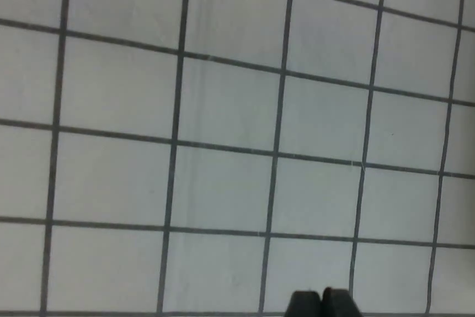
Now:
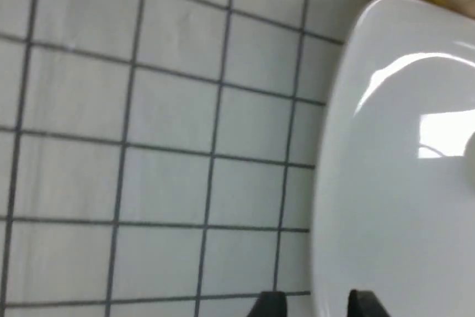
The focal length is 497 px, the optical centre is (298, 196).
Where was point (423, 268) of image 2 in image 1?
out of view
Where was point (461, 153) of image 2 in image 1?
out of view
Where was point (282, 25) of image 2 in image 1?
out of view
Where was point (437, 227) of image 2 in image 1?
out of view
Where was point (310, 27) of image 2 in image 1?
out of view
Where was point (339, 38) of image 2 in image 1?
out of view
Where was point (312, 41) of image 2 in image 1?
out of view
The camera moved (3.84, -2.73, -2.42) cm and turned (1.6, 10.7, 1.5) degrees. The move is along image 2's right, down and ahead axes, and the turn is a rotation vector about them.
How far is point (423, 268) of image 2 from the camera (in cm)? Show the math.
In image 1: out of view, so can't triangulate
Estimated depth ≈ 36.5 cm
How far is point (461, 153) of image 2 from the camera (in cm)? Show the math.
In image 1: out of view, so can't triangulate
Estimated depth ≈ 37.6 cm
